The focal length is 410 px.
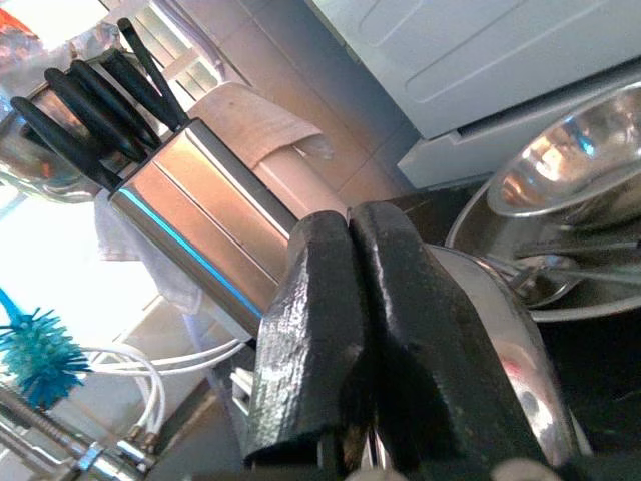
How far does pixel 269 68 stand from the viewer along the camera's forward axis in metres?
0.567

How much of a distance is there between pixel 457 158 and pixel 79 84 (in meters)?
0.380

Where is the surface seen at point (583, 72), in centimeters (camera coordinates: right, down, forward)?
(20.1, -12.1, 29.8)

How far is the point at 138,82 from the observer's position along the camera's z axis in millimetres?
294

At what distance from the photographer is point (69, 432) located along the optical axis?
1.066 ft

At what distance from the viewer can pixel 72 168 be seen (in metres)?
0.313

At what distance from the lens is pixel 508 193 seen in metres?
0.269

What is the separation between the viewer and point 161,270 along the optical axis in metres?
0.408

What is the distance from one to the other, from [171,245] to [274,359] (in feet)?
0.924

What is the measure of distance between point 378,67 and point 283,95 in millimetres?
162

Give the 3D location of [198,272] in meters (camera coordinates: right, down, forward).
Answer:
(-0.099, 0.033, 0.326)

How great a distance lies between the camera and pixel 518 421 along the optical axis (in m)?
0.061

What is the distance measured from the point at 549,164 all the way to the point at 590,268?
87mm

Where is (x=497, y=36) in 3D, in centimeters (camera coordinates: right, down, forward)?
(15.2, -16.7, 33.6)

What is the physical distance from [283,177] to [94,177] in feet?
0.522

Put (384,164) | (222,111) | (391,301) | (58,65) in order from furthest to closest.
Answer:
(384,164) → (222,111) → (58,65) → (391,301)

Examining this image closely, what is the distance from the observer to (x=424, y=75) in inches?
16.60

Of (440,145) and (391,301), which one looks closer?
(391,301)

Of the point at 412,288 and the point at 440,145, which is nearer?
the point at 412,288

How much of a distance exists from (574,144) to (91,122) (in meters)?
0.336

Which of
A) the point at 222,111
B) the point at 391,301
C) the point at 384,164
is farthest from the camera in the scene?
the point at 384,164

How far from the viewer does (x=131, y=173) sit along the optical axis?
30.6 cm

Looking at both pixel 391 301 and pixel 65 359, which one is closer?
pixel 391 301
